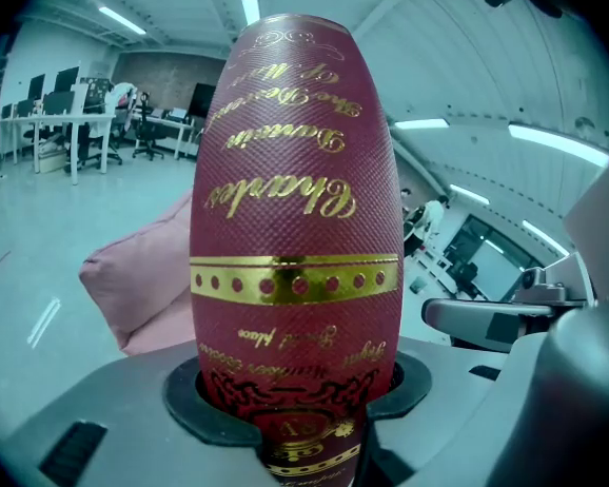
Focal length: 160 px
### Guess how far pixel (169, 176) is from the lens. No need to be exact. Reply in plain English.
From the lens, pixel (169, 176) is about 6 feet away.

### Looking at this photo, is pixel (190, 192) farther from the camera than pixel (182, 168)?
Nope

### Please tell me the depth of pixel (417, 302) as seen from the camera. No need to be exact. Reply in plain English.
The camera is separated from pixel (417, 302) by 8 feet.

